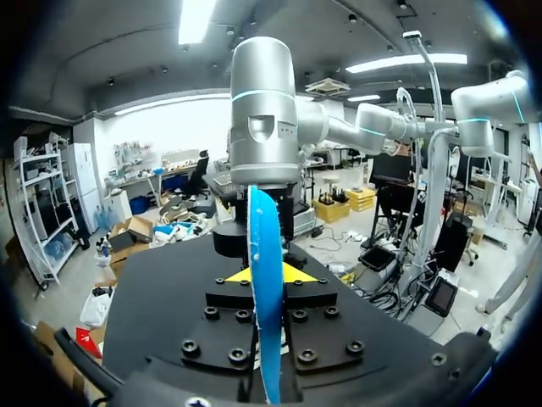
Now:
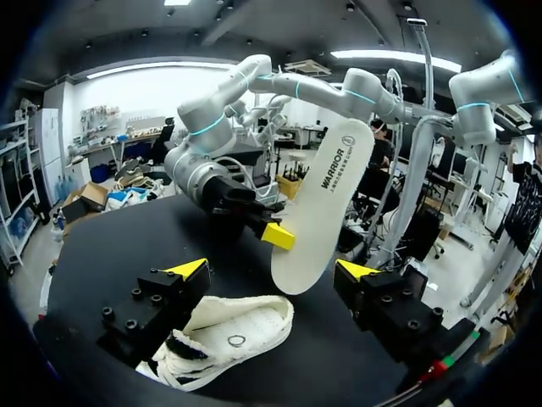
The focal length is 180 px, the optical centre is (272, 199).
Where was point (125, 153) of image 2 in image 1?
[163, 186]
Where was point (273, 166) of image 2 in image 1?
[309, 192]
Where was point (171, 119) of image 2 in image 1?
[205, 152]
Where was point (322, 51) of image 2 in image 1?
[337, 67]
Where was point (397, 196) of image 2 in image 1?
[423, 211]
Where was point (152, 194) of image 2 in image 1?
[197, 228]
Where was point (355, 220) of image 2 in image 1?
[387, 238]
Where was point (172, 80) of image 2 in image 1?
[200, 114]
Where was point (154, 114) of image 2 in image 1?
[187, 147]
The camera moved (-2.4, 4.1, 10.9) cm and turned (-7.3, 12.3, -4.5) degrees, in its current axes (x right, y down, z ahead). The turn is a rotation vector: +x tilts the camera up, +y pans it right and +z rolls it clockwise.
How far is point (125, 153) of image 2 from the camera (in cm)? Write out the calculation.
In image 1: (163, 186)
Lens distortion: too large to triangulate
Depth ≈ 290.4 cm
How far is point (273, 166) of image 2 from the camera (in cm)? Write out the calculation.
In image 1: (309, 192)
Lens distortion: small
With the camera's turn undone = (309, 192) rotated by (7.3, -12.3, 4.5) degrees = (271, 171)
Shift in y = 171 - 166 = 5 px, too small to triangulate
Depth ≈ 275.1 cm
